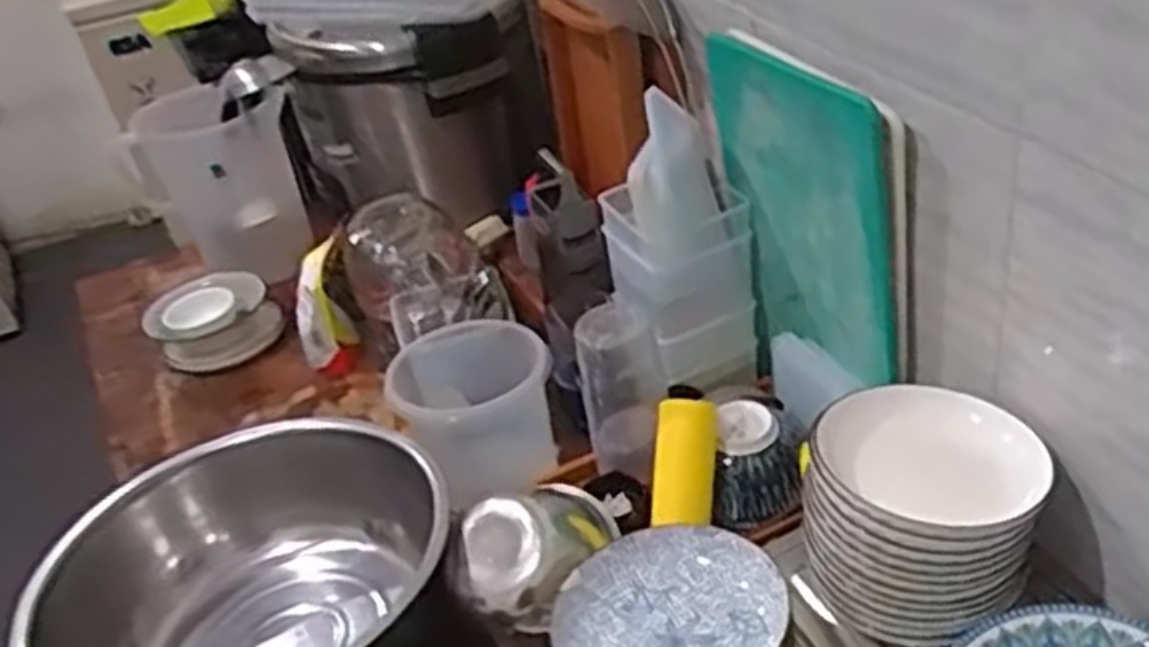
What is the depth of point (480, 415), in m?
1.14
